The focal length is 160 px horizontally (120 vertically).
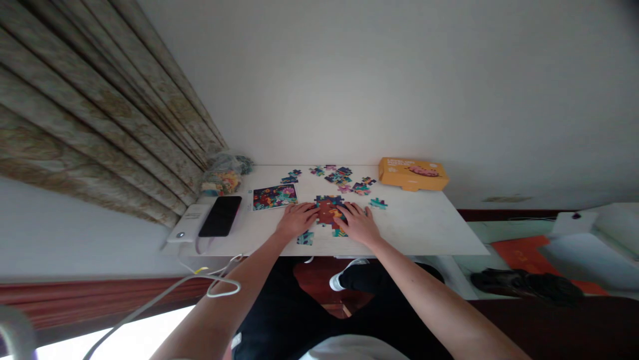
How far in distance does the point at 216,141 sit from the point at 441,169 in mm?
839

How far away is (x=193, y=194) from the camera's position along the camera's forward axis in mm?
534

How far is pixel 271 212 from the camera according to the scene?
528mm

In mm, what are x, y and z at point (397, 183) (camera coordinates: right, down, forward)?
(307, 14, 591)

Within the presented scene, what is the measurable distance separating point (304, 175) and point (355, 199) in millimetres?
241

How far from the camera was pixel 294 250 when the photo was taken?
42.5cm

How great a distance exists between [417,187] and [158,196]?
80.0cm

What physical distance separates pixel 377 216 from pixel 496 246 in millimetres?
687

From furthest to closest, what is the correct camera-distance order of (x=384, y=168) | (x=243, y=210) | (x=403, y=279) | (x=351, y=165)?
1. (x=351, y=165)
2. (x=384, y=168)
3. (x=243, y=210)
4. (x=403, y=279)

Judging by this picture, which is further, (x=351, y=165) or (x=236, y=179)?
(x=351, y=165)

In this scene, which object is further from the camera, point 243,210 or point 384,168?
point 384,168

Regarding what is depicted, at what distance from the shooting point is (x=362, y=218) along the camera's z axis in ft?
1.533

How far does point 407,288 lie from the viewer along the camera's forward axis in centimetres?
30.9

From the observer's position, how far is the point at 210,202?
518mm

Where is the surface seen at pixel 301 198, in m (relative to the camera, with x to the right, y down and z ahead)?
(-0.056, 0.087, 0.562)

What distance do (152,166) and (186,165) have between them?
130mm

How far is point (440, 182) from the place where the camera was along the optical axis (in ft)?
1.886

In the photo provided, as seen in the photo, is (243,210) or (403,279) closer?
(403,279)

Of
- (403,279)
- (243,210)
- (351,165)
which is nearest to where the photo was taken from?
(403,279)

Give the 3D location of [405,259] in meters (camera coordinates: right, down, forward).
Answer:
(0.199, 0.236, 0.352)

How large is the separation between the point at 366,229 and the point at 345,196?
181mm

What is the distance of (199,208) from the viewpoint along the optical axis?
0.498m

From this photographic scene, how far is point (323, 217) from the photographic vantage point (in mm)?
506
